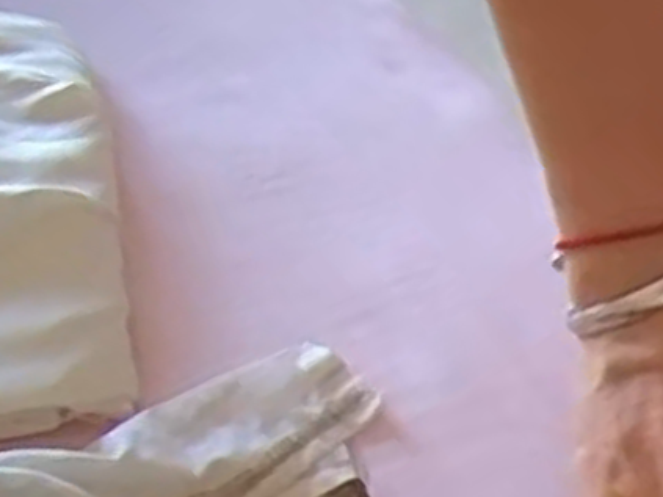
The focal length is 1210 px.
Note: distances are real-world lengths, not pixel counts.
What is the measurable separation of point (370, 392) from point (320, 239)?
0.326 ft

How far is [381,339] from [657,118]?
5.70 inches

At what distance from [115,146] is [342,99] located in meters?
0.142

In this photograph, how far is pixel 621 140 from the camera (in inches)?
15.17

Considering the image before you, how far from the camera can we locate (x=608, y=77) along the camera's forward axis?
38.0 centimetres

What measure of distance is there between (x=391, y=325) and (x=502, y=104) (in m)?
0.179

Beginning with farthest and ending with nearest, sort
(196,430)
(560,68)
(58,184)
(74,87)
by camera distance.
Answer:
(74,87), (58,184), (196,430), (560,68)

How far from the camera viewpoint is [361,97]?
0.622 metres

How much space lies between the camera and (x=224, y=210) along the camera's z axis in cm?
53.6

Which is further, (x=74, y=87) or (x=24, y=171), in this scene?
(x=74, y=87)

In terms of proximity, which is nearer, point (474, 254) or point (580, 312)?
point (580, 312)

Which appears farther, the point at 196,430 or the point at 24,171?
the point at 24,171

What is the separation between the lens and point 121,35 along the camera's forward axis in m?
0.621

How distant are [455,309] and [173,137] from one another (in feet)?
0.539

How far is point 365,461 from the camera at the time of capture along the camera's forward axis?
430mm

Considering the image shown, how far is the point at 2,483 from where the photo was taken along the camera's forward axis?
0.378 metres

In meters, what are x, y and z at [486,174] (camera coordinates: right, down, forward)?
(0.071, -0.034, 0.570)

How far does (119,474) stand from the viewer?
400 millimetres

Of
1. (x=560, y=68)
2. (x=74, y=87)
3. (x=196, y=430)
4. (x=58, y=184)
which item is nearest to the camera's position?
(x=560, y=68)

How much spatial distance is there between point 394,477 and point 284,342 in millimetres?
73

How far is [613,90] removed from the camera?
38.2 centimetres

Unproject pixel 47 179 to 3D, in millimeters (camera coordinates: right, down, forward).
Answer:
(-116, -28, 489)

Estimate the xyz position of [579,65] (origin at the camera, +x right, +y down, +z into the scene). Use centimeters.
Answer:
(7.5, -5.6, 37.8)
